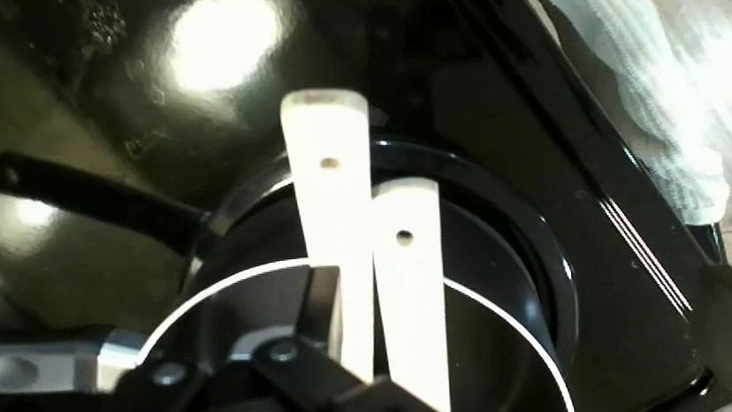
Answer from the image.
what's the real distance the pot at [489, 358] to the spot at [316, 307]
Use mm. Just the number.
261

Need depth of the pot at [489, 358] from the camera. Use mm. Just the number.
372

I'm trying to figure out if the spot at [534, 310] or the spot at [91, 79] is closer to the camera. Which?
spot at [534, 310]

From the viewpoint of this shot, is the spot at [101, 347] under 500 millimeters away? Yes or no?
Yes

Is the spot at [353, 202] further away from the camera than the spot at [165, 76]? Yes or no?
No

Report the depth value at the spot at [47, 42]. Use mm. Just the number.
339

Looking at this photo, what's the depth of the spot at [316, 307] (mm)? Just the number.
134

